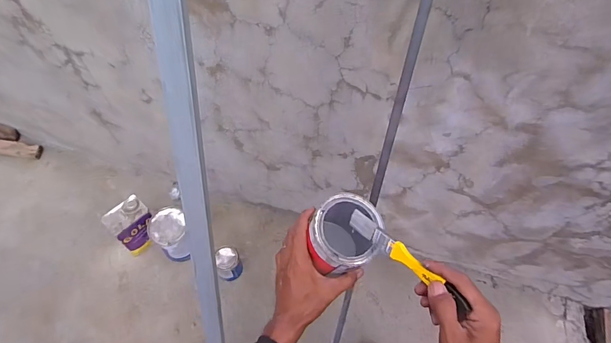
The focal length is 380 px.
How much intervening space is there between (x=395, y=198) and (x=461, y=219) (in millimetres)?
229

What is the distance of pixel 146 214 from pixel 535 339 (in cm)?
157.2

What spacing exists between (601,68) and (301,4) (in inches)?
22.77

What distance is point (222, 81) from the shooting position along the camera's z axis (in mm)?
1052

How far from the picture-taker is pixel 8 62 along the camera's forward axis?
55.27 inches

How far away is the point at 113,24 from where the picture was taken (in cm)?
98.2

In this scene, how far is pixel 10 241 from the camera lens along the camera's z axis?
1.717 metres

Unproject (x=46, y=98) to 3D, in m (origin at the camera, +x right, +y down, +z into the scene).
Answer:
(-1.070, -0.302, 1.557)

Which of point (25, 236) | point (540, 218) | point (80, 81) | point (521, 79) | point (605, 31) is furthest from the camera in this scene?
point (25, 236)

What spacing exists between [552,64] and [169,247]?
1.341 m

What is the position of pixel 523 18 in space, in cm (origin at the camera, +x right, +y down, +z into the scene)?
(38.1, -26.8, 66.0)

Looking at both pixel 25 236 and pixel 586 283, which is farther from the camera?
pixel 25 236

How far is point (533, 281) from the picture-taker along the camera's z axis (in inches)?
60.05

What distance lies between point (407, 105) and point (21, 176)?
1868mm

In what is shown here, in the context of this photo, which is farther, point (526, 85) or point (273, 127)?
point (273, 127)

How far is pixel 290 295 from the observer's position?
1.690 ft

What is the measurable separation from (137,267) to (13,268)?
560 mm

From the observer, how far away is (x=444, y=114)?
0.910 metres

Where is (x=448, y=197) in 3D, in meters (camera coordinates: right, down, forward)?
(0.456, 0.082, 1.200)

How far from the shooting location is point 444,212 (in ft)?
4.212

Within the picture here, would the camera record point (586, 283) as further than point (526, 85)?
Yes

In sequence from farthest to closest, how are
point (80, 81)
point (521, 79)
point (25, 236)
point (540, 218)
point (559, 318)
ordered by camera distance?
point (25, 236) → point (559, 318) → point (80, 81) → point (540, 218) → point (521, 79)

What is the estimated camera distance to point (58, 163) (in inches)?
72.49
